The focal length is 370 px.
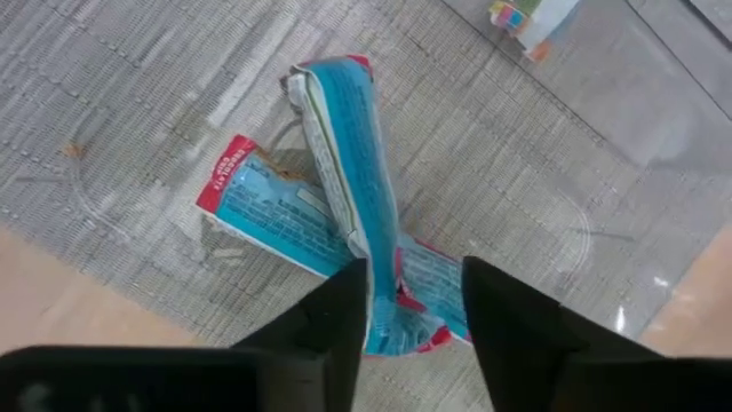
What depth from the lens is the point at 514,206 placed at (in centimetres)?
20.9

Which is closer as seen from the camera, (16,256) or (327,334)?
(327,334)

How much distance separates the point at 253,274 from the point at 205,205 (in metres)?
0.047

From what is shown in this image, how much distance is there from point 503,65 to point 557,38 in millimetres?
35

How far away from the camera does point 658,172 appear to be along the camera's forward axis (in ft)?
0.726

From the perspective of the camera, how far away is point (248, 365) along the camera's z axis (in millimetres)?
34

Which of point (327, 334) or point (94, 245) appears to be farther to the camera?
point (94, 245)

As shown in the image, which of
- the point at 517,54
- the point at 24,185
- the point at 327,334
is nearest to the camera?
the point at 327,334

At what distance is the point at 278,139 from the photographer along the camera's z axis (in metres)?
0.183

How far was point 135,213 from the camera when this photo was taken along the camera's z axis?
17.3 centimetres

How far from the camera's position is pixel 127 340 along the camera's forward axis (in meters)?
0.174

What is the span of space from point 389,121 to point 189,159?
3.93 inches

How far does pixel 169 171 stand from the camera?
0.176m

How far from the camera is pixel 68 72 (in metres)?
0.166

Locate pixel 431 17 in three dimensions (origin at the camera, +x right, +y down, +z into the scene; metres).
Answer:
(0.033, -0.100, 0.192)

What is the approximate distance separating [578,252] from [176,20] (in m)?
0.250

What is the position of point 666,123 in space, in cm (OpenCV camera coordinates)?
(17.7, -5.2, 21.8)

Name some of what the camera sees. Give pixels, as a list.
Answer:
- blue bar (348, 160)
